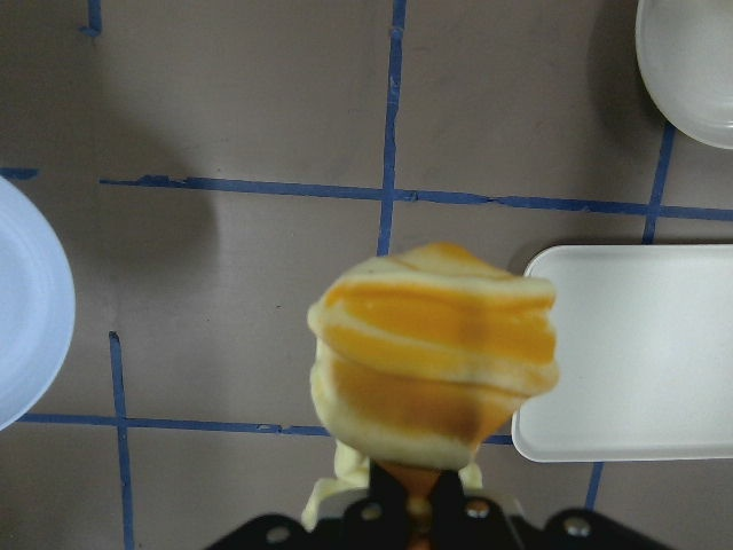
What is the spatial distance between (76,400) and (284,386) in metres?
0.205

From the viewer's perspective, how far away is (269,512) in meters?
0.555

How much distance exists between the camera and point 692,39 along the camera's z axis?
426mm

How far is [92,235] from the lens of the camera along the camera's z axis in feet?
1.549

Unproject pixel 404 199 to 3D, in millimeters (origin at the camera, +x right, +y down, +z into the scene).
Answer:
(31, -66, 466)

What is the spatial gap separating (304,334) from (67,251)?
0.736 feet

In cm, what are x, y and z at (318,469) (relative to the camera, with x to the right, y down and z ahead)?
(-5.1, 19.7, 54.1)

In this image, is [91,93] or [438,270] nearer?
[438,270]

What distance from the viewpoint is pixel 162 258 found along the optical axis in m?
0.478

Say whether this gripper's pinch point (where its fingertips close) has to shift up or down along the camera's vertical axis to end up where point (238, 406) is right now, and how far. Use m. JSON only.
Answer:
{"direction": "down", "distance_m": 0.071}

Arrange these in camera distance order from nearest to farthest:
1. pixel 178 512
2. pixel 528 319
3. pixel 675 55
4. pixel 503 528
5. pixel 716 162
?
pixel 503 528 → pixel 528 319 → pixel 675 55 → pixel 716 162 → pixel 178 512

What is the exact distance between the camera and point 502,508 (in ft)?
0.380

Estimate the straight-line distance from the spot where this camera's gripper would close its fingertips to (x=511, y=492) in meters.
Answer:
0.445

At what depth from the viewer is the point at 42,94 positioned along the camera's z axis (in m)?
0.439

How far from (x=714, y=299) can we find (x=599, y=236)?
0.128 m

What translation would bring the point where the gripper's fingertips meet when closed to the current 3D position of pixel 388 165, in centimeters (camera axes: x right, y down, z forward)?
(0.5, -15.2, 29.8)

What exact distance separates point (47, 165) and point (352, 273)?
0.420 m

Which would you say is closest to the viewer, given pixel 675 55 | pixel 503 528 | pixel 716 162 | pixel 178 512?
pixel 503 528

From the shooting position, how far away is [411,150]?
0.454 metres

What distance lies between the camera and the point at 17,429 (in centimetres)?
52.7

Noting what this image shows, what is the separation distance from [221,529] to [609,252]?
1.568ft

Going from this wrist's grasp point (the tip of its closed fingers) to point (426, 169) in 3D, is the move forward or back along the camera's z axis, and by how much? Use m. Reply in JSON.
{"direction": "forward", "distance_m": 0.299}

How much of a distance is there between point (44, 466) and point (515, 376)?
22.39 inches

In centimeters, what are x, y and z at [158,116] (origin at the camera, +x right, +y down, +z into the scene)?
(-17.5, -13.2, 44.4)

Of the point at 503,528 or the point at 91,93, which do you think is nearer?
the point at 503,528

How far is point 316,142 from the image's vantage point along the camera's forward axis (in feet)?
1.482

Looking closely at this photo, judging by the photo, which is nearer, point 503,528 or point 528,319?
point 503,528
